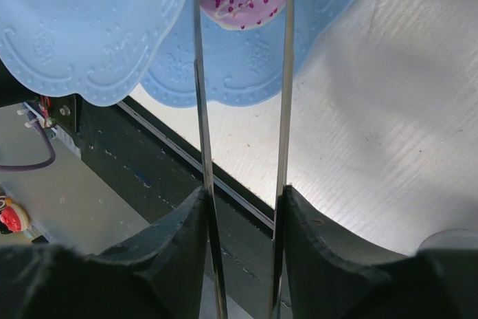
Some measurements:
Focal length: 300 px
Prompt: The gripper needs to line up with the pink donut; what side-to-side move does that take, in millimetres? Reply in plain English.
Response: 3 mm to the left.

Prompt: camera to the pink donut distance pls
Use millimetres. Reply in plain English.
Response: Looks like 181 mm.

